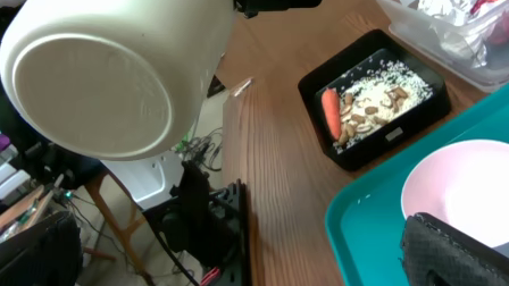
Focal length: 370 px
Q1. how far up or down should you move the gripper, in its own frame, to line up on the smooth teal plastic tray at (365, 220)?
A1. down: 241 mm

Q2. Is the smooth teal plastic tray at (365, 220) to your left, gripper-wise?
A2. no

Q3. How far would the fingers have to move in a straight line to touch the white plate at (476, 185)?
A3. ~368 mm

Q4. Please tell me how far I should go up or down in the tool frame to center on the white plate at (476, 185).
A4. down: 163 mm

